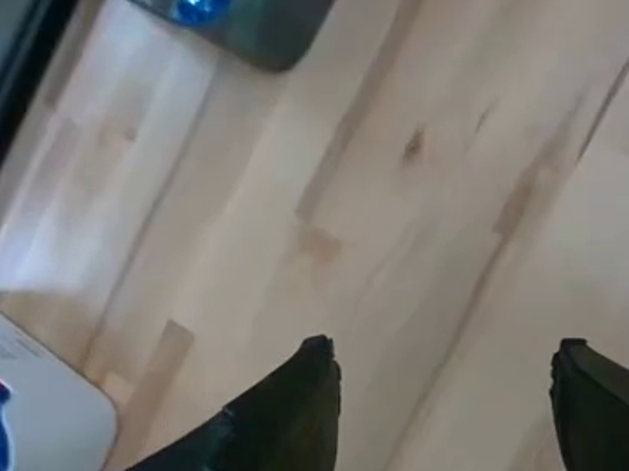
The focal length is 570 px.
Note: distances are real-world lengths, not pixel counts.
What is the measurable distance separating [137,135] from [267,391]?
350 mm

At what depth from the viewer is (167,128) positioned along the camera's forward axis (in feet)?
1.29

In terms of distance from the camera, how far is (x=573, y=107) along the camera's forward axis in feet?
0.93

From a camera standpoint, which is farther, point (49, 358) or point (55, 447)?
point (49, 358)

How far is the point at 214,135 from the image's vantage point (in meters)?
0.38

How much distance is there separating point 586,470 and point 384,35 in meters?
0.29

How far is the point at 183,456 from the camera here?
0.210 ft

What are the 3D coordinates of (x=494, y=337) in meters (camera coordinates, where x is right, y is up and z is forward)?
(0.095, -0.053, 0.286)

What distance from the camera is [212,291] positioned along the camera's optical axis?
0.36 metres

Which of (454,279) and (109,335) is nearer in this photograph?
(454,279)

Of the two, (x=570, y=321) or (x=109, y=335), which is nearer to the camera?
(x=570, y=321)

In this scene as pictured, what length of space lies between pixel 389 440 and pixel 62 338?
24.1 cm

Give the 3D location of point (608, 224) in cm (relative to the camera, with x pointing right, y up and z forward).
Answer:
(14.8, 0.6, 26.8)

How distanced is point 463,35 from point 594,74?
0.07m

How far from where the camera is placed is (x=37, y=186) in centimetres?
43.6

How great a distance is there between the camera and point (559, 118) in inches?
11.22

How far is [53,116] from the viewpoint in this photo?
437 millimetres

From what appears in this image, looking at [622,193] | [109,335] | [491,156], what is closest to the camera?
[622,193]

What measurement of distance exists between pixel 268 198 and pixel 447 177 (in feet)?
0.36

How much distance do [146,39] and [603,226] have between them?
0.32 m

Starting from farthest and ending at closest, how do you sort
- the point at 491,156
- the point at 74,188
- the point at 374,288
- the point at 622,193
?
the point at 74,188, the point at 374,288, the point at 491,156, the point at 622,193

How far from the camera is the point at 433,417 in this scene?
0.30 m

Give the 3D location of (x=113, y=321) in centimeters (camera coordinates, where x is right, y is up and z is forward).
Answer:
(-13.1, -5.8, 39.5)
